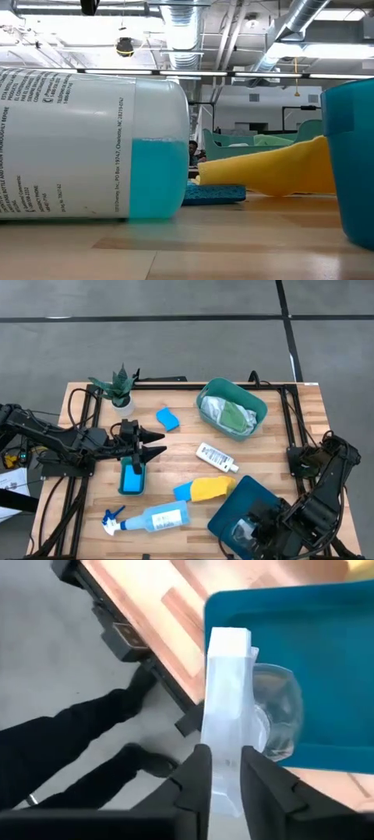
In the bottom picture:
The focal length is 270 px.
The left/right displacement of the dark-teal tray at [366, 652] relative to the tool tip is 18.0 cm right.
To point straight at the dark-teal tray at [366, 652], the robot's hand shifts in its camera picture up.
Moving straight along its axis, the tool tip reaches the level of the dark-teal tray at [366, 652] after 21.7 cm.
